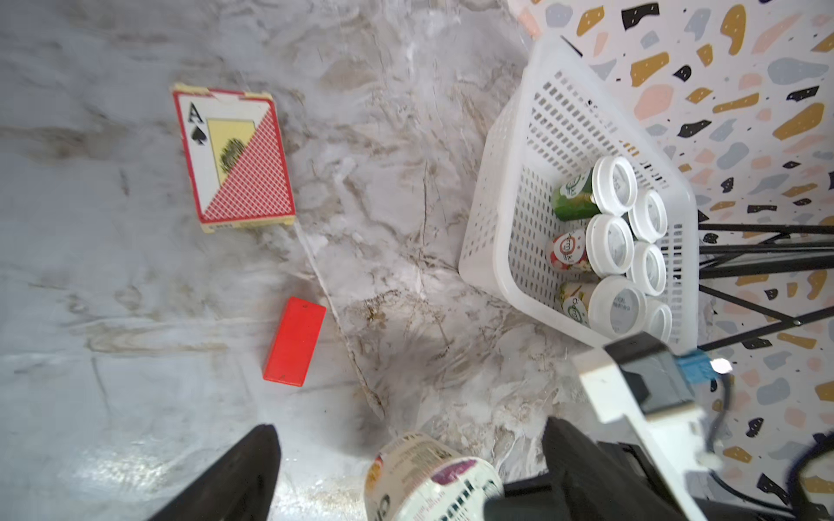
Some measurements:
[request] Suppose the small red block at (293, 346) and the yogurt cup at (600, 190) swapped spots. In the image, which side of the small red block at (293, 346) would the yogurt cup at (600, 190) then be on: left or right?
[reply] Left
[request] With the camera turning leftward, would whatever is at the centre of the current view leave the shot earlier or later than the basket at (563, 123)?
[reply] Later
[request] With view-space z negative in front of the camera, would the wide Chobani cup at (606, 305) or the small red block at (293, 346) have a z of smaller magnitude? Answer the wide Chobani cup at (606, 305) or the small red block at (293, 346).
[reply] The small red block
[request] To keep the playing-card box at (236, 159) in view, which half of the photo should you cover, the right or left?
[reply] Right
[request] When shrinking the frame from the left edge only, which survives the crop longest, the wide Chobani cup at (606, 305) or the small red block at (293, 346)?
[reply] The wide Chobani cup
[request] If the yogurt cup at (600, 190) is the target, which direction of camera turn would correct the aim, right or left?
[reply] Right
